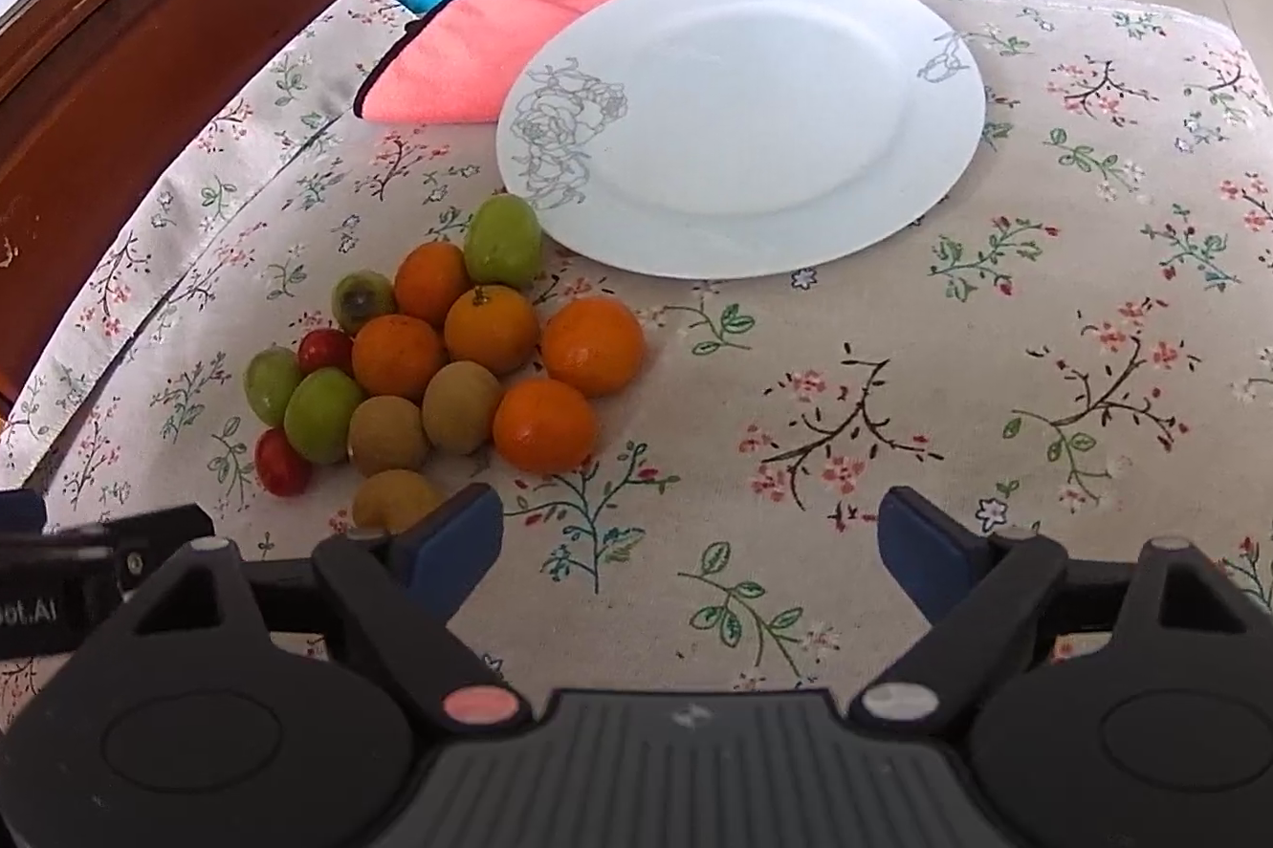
Tell me how wide the orange @ 542,425 is. Use mm. Answer: Approx. 30 mm
In terms of distance to the camera, which is greater: the orange @ 542,425 or the pink padded mitt @ 457,62? Answer: The pink padded mitt
Estimate depth: the dark wooden headboard @ 154,2. Use mm. Answer: Approx. 297 mm
